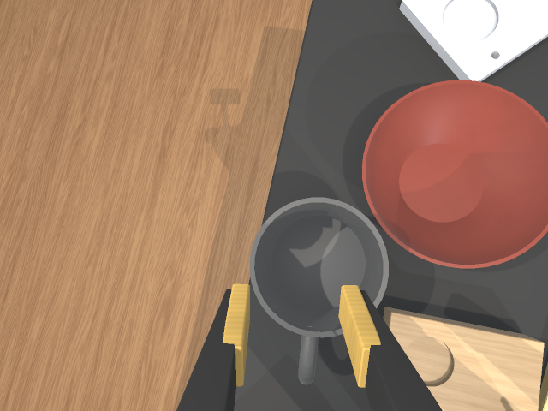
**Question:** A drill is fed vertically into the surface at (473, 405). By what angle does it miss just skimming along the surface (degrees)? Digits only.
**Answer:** 90

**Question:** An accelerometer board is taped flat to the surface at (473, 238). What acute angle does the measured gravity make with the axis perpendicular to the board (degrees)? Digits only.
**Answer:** 49

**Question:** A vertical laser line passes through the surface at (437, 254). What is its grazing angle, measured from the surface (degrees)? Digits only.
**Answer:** 31

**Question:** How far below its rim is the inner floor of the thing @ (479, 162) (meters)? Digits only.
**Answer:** 0.04

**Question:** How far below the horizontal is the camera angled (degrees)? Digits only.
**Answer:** 79

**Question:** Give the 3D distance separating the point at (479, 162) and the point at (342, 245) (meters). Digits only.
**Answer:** 0.12

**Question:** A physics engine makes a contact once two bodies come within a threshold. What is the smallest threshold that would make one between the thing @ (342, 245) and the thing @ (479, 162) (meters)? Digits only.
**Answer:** 0.01

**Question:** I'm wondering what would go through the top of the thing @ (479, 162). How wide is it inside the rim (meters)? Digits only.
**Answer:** 0.12

